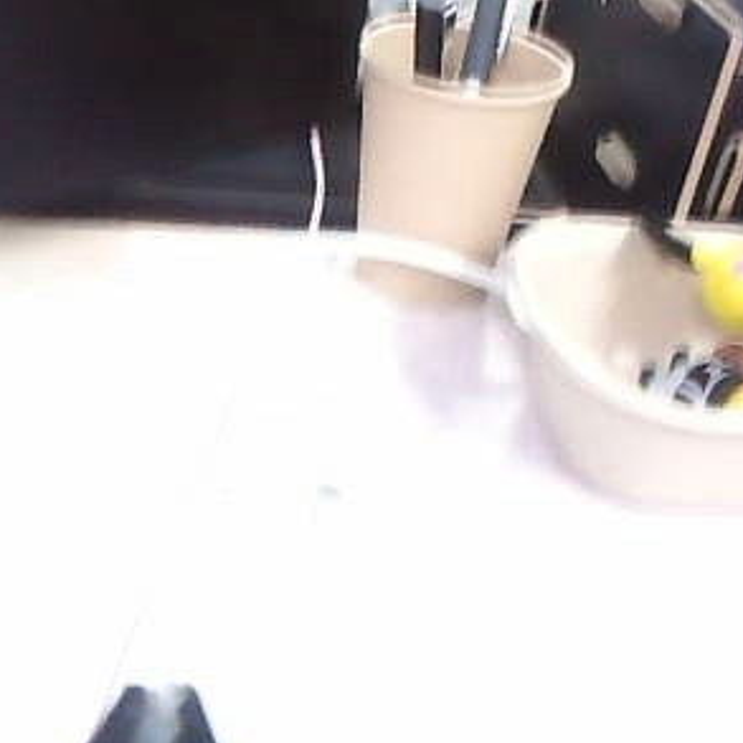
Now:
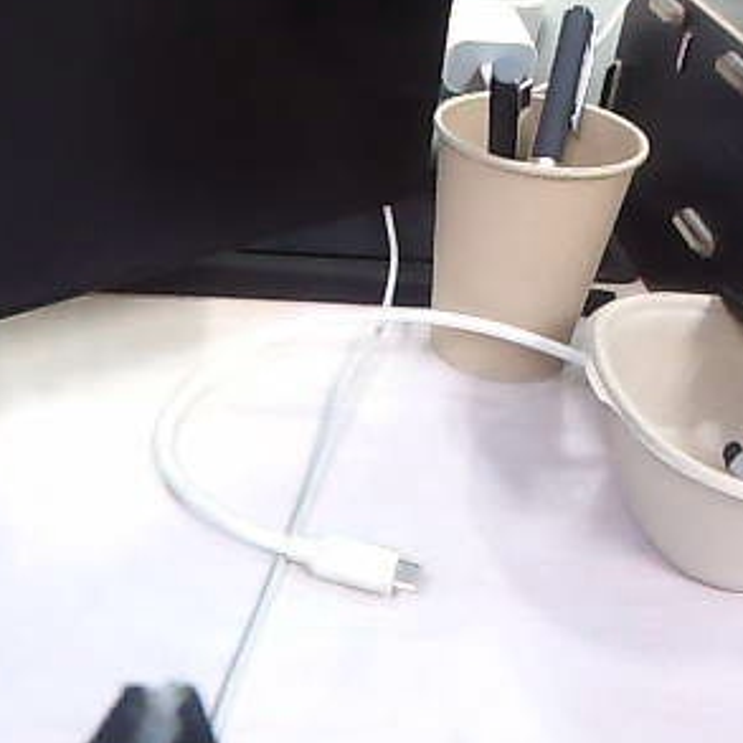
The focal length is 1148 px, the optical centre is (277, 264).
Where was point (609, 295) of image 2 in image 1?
[532, 219]
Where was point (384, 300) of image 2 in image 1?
[310, 223]
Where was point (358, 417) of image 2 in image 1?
[283, 342]
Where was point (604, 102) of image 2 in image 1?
[530, 32]
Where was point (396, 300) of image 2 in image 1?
[323, 223]
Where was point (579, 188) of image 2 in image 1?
[503, 115]
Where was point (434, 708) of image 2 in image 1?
[355, 622]
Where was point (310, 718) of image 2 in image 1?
[232, 634]
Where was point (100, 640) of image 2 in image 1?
[19, 561]
